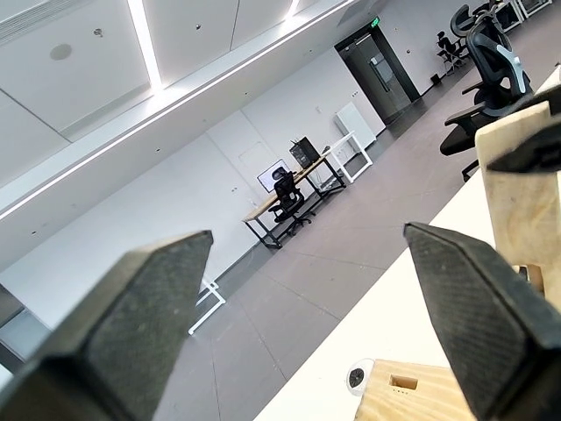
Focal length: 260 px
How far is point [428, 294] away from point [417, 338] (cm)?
roughly 32.5 cm

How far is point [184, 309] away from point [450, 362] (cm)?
roughly 7.5 cm

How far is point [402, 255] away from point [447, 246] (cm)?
roughly 48.6 cm

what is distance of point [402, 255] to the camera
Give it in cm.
roughly 51.7 cm

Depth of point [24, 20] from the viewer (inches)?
roughly 60.2 in

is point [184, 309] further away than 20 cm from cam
no

